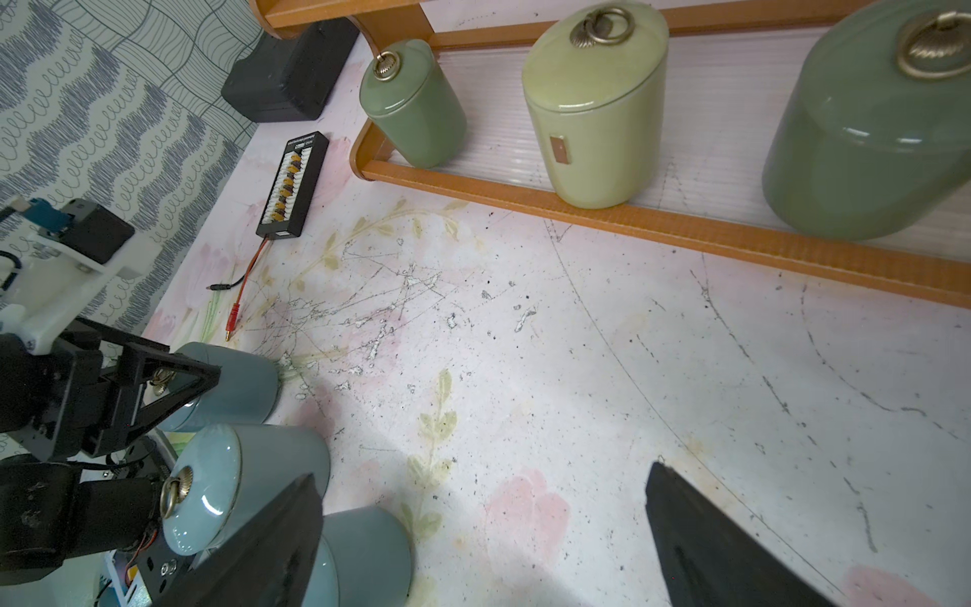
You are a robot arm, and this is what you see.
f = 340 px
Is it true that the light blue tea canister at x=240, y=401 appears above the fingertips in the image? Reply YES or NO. YES.
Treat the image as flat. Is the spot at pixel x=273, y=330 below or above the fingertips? The spot at pixel x=273, y=330 appears above the fingertips in the image.
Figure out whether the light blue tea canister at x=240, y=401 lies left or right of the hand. Left for the light blue tea canister at x=240, y=401.
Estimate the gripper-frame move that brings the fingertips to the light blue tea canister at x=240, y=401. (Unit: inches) The TCP reaches the light blue tea canister at x=240, y=401 after a tool-frame translation of 9.3 inches left, 5.7 inches down and 7.5 inches forward.
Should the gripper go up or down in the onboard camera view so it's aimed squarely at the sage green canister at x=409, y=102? That's a move up.
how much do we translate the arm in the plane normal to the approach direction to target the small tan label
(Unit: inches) Move 1.8 inches right and 2.9 inches up to align with the small tan label.
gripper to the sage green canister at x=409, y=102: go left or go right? It's left for the sage green canister at x=409, y=102.
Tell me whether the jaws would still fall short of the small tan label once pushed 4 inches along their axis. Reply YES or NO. YES.
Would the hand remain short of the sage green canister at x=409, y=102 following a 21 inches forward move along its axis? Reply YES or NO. NO.
